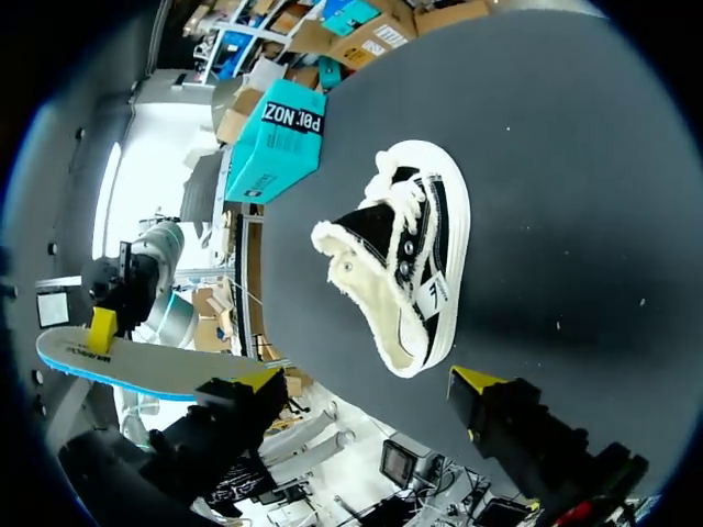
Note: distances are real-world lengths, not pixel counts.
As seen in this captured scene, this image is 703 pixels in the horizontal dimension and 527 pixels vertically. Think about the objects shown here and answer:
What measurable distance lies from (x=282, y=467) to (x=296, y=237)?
168.3 cm

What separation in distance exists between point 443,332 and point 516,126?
0.238 metres

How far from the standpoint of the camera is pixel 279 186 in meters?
0.530

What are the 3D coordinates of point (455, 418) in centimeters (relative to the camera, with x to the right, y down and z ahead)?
(10.9, 16.9, 23.2)

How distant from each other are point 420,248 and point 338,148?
31.7 cm

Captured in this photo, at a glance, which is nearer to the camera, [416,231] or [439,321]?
[416,231]

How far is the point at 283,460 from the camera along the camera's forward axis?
1250 mm

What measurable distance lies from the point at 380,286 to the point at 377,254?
8.2cm

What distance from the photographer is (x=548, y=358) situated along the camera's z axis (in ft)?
0.519

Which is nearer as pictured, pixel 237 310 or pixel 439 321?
pixel 439 321

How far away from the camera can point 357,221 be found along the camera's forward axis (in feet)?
0.603

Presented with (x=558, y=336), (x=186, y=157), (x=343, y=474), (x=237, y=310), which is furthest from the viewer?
(x=186, y=157)

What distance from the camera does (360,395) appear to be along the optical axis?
36.0 cm

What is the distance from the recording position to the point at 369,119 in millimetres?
329

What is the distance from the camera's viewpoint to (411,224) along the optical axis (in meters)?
0.186

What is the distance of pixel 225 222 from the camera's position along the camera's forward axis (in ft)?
4.154

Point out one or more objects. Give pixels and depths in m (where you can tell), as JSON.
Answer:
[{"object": "insole", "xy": [133, 368]}, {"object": "shoe", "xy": [401, 258], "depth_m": 0.180}, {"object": "teal shoebox", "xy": [280, 136], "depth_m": 0.375}]

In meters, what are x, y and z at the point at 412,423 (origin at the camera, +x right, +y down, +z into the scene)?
(0.066, 0.203, 0.280)
